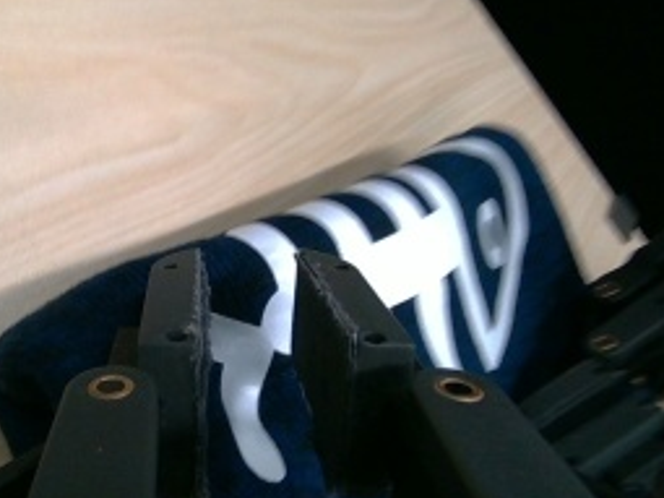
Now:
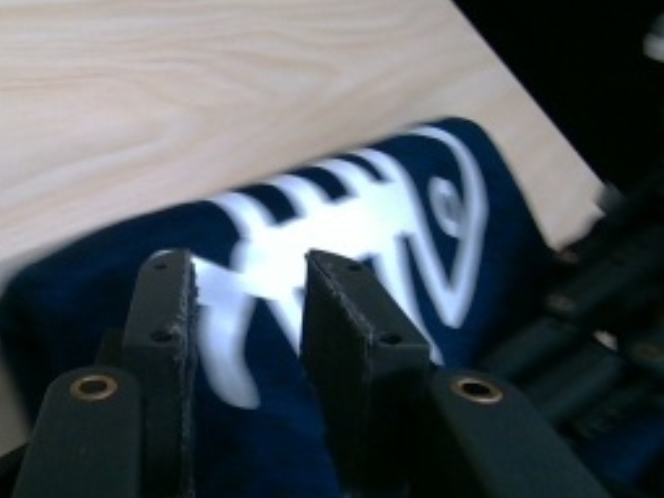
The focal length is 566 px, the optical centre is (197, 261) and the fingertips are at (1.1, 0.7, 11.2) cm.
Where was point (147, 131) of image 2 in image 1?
[166, 130]
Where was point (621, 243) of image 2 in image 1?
out of view
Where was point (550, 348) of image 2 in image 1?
[590, 392]
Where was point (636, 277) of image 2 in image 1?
out of view
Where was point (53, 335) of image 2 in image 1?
[52, 390]
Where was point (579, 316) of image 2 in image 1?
[621, 356]
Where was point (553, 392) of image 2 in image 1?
[594, 443]
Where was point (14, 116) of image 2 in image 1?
[18, 108]
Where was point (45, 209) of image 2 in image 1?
[53, 223]
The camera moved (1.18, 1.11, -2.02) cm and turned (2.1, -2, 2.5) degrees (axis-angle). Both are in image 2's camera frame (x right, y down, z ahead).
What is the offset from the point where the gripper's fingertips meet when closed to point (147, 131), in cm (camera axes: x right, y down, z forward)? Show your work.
In image 1: (166, 130)
Lens distortion: small
Without the rotation = (166, 130) rotated by (-2.1, 2, -2.5) degrees = (181, 153)
Shift in x = 181 - 147 = 34 px
Pixels from centre = 181 - 197 = -16 px
Depth = (focal length * move right - pixels from centre * move ahead) / shift = (566 * 1.18 - (-16) * (-2.02)) / 34 = (667.88 - 32.32) / 34 = 635.56 / 34 = 18.7 cm
Right of the camera = (x - centre x) * depth / focal length = (147 - 197) * 18.7 / 566 = -1.7 cm
Down from the camera = (y - centre y) * depth / focal length = (131 - 261) * 18.7 / 566 = -4.3 cm
From the fingertips = (right, down, depth) - fingertips = (-1.7, -4.3, 18.7) - (1.1, 0.7, 11.2) = (-2.8, -5.0, 7.5) cm
Between the fingers? no
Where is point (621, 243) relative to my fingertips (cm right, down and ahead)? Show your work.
In image 1: out of view, so can't triangulate
Depth ~ 18.9 cm
Right of the camera = (x - centre x) * depth / focal length = (621 - 197) * 18.9 / 566 = 14.2 cm
Down from the camera = (y - centre y) * depth / focal length = (243 - 261) * 18.9 / 566 = -0.6 cm
From the fingertips = (right, down, depth) - fingertips = (14.2, -0.6, 18.9) - (1.1, 0.7, 11.2) = (13.1, -1.3, 7.7) cm
Between the fingers? no
